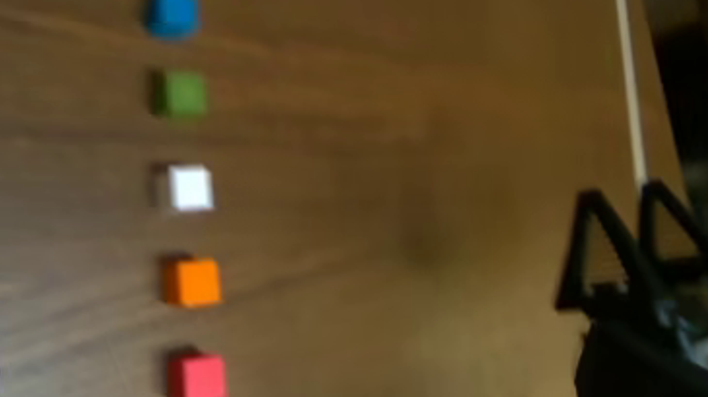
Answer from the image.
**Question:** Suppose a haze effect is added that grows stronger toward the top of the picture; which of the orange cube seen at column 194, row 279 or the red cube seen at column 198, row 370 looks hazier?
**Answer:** the orange cube

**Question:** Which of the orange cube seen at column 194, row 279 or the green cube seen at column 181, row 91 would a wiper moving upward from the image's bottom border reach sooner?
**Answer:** the orange cube

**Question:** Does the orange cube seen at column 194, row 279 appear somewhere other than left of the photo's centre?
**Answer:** no

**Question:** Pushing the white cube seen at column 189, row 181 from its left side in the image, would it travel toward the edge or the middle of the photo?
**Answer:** the middle

